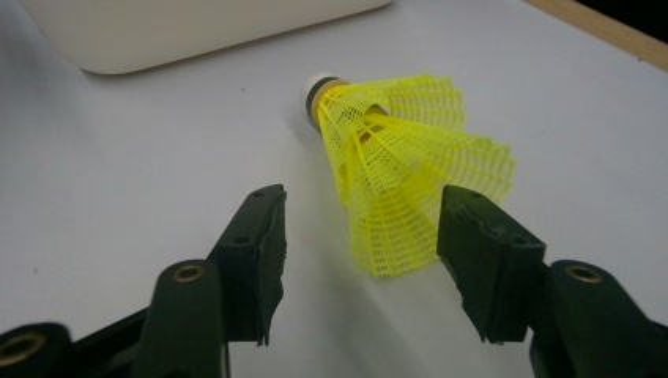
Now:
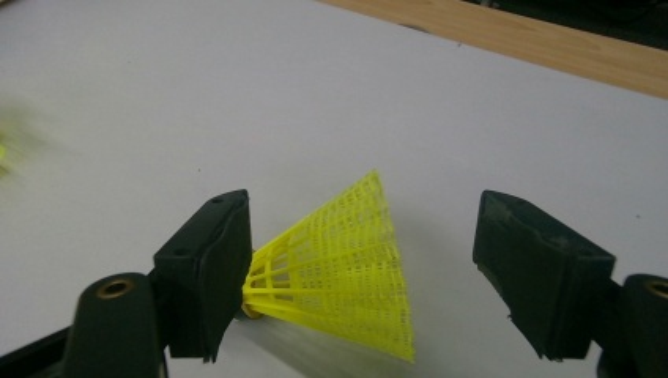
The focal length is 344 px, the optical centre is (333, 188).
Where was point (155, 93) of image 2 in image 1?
[596, 193]
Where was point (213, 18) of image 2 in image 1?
[623, 100]
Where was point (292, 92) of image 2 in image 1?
out of view
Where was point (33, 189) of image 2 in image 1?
hidden
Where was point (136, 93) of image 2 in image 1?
[570, 183]
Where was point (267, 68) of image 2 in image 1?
out of view
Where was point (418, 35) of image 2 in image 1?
out of view
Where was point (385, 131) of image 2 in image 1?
out of view
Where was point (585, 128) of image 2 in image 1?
out of view
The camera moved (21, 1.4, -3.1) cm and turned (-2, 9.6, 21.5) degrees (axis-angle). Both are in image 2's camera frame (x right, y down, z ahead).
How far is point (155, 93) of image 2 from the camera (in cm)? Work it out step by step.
Match in image 1: (596, 193)
Lens distortion: small
With the camera's turn undone = (596, 193) rotated by (2, -9.6, -21.5) degrees = (500, 104)
Shift in x = 500 - 155 = 345 px
Pixels from centre = 500 - 333 = 167 px
Depth = (focal length * move right - pixels from centre * move ahead) / shift = (344 * 21 - 167 * (-3.1)) / 345 = (7224 - (-517.7)) / 345 = 7741.7 / 345 = 22.4 cm
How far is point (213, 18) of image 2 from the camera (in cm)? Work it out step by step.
Match in image 1: (623, 100)
Lens distortion: small
With the camera's turn undone = (623, 100) rotated by (2, -9.6, -21.5) degrees = (493, 16)
Shift in x = 493 - 213 = 280 px
Pixels from centre = 493 - 333 = 160 px
Depth = (focal length * move right - pixels from centre * move ahead) / shift = (344 * 21 - 160 * (-3.1)) / 280 = (7224 - (-496)) / 280 = 7720 / 280 = 27.6 cm
